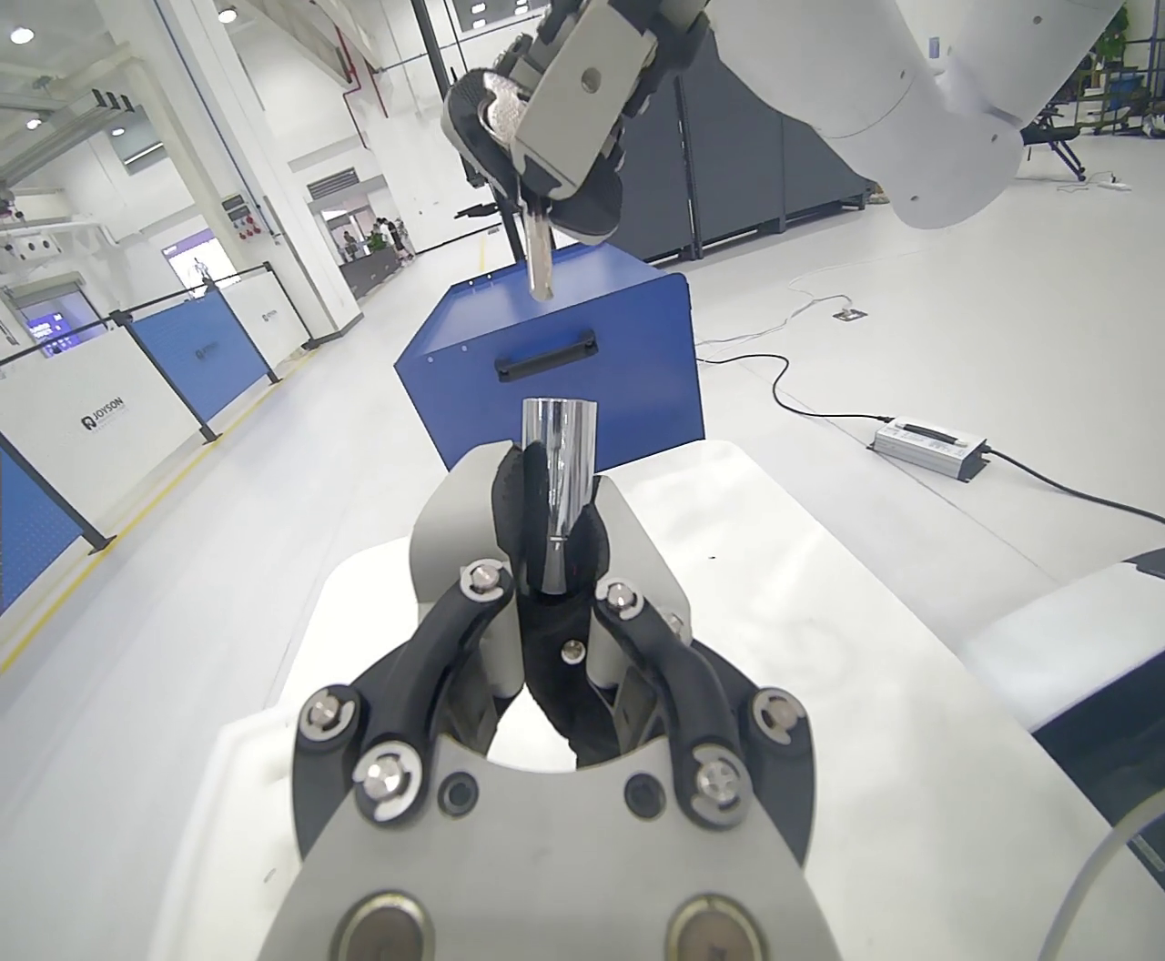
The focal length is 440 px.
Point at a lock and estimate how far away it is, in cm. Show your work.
Location: (556, 446)
Edges: (560, 398), (560, 592)
Apparent size = 592 - 398 = 194 px
Physical size ≈ 5.1 cm
Depth = focal length * physical size / apparent size = 440 * 5.1 / 194 = 11.6 cm
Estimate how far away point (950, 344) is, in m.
1.723
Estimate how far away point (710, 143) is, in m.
3.246
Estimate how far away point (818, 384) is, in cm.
177.6
